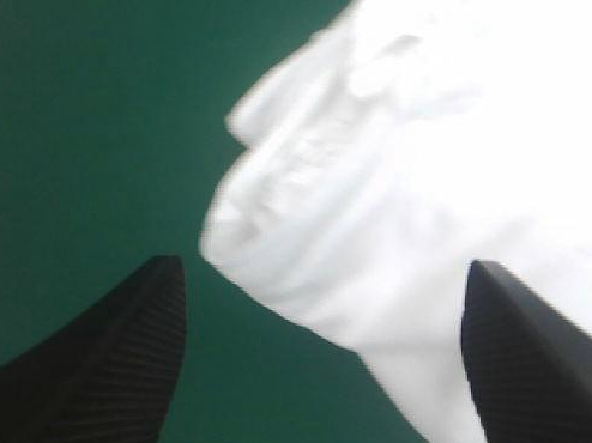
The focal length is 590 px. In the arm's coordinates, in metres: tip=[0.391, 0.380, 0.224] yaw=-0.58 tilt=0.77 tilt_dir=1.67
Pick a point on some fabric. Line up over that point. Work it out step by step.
Fabric: pixel (495, 107)
Spot straight below the gripper: (495, 290)
Error right in the picture ≈ 0.004 m
Error up in the picture ≈ 0.074 m
Picture right, in the arm's axes = (cos(yaw), sin(yaw)) = (cos(-0.58), sin(-0.58)) = (0.836, -0.548)
Picture up, in the arm's axes = (-sin(yaw), cos(yaw)) = (0.548, 0.836)
Move = error right * picture right + error up * picture up = 0.004 * (0.836, -0.548) + 0.074 * (0.548, 0.836) = (0.044, 0.060) m
Target = tip + move = (0.391, 0.380) + (0.044, 0.060) = (0.435, 0.440) m
Length of the move = sqrt(0.044^2 + 0.060^2) = 0.074 m
Lined up to begin with (within 0.02 m)? 0.074 >= 0.02, so no
